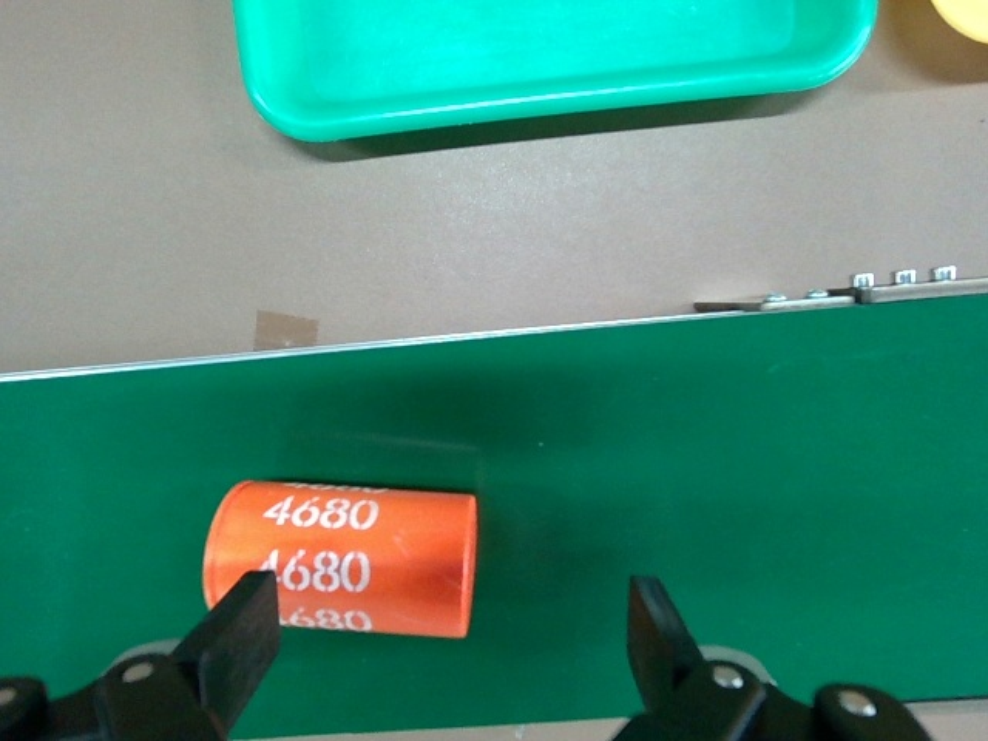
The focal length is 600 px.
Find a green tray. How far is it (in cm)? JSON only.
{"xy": [334, 68], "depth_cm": 26.1}
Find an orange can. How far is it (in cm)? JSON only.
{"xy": [365, 559], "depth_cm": 18.2}
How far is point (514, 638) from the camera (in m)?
0.220
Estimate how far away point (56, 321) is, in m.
0.282
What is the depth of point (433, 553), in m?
0.182
